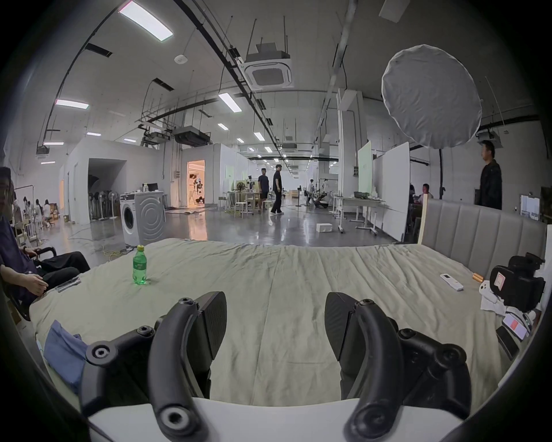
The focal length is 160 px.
What's the depth of pixel (265, 231) in this frame?
approx. 3.56 metres

depth of pixel (315, 149)
approx. 7.34 metres

How do pixel (257, 260) and pixel (193, 113) compare, which is closer to the camera?
pixel (257, 260)

Compute the depth of pixel (271, 269) in camera coordinates.
approx. 0.70 metres

